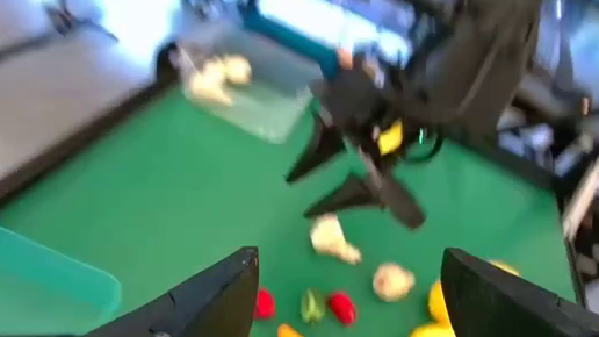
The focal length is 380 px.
If the photo is trimmed a little at a time from the bottom, which of the garlic bulb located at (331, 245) or the red pepper located at (341, 306) gets cut off first? the red pepper
Say someone nudges the teal bin located at (24, 292) straight toward the middle of the picture. Would it slide right or left? right
Reading the image line by line, starting at the top like a page of text, which of the garlic bulb or the red pepper located at (341, 306) comes later? the red pepper
